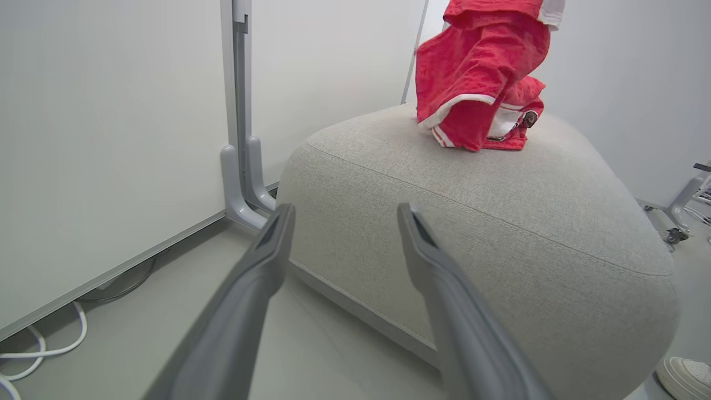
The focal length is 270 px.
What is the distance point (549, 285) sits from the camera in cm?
28.1

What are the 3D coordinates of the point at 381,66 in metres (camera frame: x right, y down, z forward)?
(0.112, -0.507, 1.102)

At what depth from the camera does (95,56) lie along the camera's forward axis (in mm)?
347

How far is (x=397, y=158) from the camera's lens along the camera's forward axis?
388 mm

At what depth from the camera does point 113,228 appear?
44.4cm

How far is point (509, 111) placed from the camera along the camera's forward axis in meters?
0.404

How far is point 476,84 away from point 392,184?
0.170 metres

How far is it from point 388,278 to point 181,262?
49.0cm

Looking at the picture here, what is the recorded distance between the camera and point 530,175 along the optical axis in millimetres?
364

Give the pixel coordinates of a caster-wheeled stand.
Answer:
[684, 200]

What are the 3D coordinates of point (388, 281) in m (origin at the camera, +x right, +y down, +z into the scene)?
(0.049, 0.129, 0.386)

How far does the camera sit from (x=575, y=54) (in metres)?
1.018

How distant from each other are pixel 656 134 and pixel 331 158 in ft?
4.277

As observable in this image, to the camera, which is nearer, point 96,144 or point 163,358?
point 96,144

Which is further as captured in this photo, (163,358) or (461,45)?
(163,358)

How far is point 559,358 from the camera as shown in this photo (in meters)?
0.291

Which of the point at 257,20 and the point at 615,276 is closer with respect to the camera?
the point at 615,276

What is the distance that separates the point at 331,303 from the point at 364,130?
0.361 m
